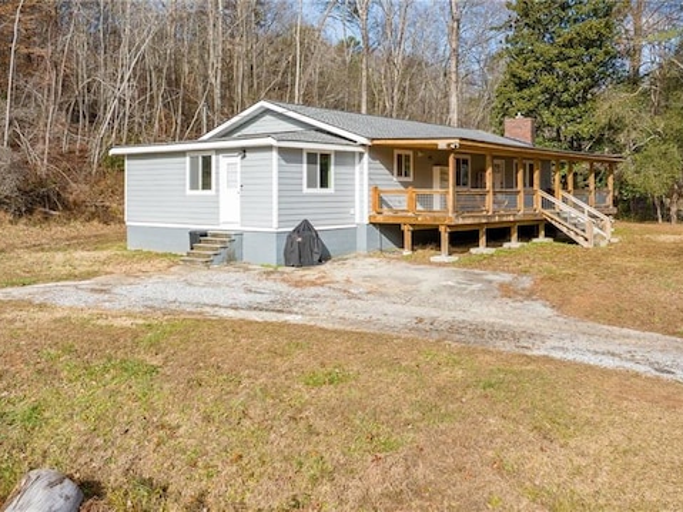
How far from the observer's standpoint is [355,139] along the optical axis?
16219mm

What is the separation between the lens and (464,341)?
25.1ft

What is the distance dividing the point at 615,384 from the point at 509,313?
12.1 ft

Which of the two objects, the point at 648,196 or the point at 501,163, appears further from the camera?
the point at 648,196

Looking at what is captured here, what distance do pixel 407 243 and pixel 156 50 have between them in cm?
1986

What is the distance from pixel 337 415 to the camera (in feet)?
17.8

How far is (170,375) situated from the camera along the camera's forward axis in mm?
6447

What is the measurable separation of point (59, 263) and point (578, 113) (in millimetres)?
24567

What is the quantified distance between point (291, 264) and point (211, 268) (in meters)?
1.80

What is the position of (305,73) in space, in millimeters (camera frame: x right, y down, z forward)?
(-1984, -10239, 34759)

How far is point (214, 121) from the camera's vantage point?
100ft

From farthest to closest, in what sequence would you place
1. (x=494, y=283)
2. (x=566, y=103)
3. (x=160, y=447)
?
(x=566, y=103) > (x=494, y=283) > (x=160, y=447)

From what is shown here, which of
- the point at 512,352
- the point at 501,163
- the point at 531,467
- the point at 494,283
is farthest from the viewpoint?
the point at 501,163

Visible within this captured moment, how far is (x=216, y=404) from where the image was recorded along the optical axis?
19.1ft

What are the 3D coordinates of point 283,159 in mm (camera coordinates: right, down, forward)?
(-1363, -2273, 14550)

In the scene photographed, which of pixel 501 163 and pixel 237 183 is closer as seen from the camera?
pixel 237 183

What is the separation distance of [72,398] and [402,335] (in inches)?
151

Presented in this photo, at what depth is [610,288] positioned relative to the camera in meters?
11.4

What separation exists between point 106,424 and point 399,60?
3339 centimetres

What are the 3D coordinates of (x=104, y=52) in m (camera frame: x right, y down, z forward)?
(-11.21, -9.68, 29.87)

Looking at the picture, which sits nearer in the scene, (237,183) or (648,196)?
(237,183)

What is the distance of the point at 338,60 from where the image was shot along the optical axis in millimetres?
38708

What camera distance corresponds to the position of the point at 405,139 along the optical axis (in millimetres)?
15822
